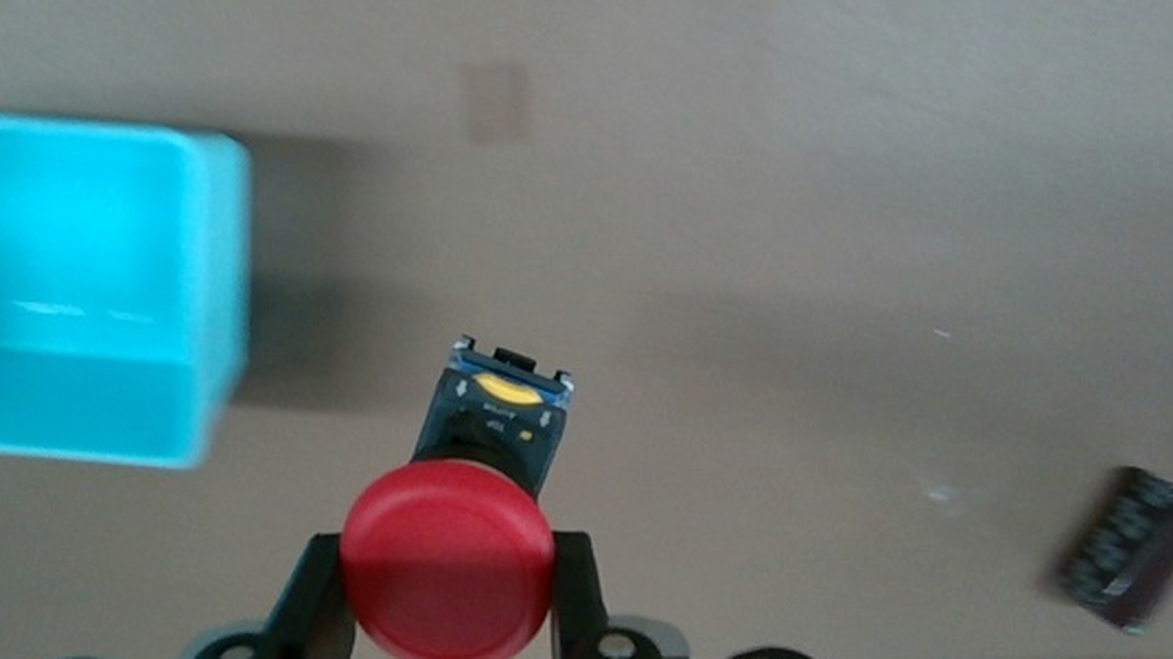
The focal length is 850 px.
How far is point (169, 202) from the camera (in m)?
0.34
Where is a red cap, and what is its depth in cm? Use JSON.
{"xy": [445, 541], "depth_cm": 15.0}
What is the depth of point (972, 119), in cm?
32.4
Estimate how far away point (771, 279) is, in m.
0.34
